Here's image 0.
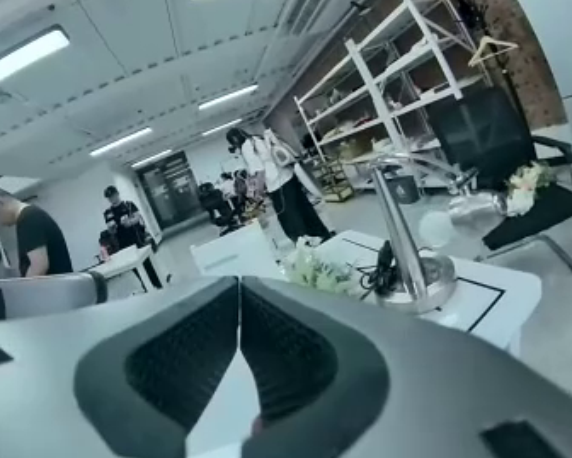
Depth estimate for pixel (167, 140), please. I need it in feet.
14.0 feet from the camera.
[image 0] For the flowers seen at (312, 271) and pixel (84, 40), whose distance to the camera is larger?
Pixel (84, 40), it's more distant.
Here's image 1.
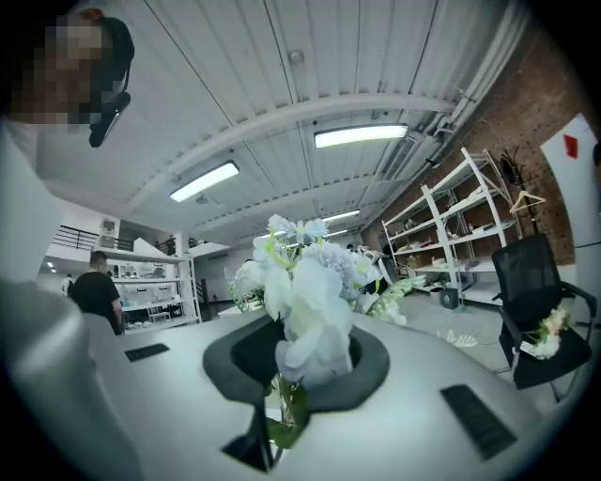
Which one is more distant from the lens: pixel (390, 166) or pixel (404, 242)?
Pixel (404, 242), by depth.
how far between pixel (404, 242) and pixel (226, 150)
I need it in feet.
Around 15.2 feet.
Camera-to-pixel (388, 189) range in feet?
12.3 feet, roughly.
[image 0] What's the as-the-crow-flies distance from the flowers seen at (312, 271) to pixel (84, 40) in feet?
Around 9.1 feet.
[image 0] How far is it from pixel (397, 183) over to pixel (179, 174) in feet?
Roughly 12.5 feet in a straight line.
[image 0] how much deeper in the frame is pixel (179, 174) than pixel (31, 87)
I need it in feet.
By about 9.7 feet.
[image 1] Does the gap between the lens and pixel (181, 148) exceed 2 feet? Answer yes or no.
Yes
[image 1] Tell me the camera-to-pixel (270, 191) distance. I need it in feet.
Roughly 9.6 feet from the viewpoint.
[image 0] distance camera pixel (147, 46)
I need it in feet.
7.1 feet.
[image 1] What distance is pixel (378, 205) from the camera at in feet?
Roughly 15.7 feet.
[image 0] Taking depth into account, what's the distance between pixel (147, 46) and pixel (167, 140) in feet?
roughly 7.3 feet
